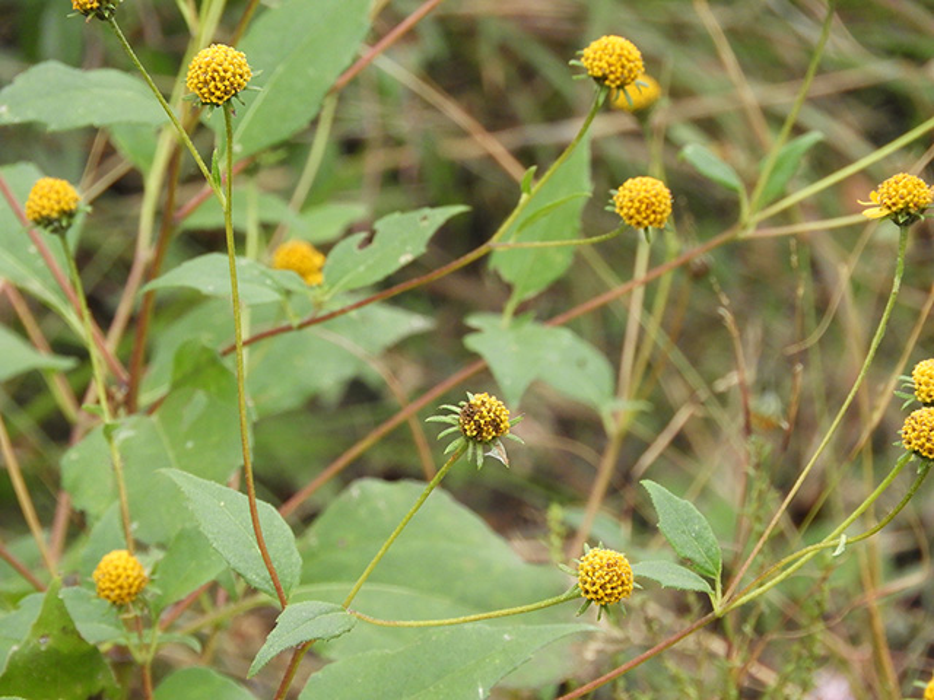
Prompt: Work out how far the flower cluster @ (x=479, y=428) is from the camera's viewpoint. In cm, please.
Response: Roughly 26.5 cm from the viewpoint.

Prompt: Work out how far the yellow disc floret @ (x=218, y=73) is from the camera's viewpoint. In cm, please.
Response: Roughly 27.1 cm from the viewpoint.

Prompt: Work out how far the green stem @ (x=240, y=359) is from the camera's viewpoint. In cm, please.
Response: Roughly 27.0 cm from the viewpoint.

